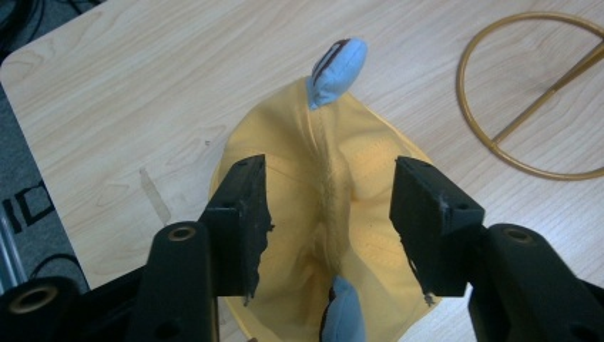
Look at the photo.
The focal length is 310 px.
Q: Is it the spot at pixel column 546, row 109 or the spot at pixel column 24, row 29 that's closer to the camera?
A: the spot at pixel column 546, row 109
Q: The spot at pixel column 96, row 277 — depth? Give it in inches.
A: approx. 10.1 in
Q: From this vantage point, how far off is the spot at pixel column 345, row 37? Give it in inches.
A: approx. 11.7 in
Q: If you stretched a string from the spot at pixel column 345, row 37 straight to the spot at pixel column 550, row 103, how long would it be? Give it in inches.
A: approx. 7.5 in
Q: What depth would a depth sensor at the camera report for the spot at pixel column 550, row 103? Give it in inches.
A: approx. 10.6 in
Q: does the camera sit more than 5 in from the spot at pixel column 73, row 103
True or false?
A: true
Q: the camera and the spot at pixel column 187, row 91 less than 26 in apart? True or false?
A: true
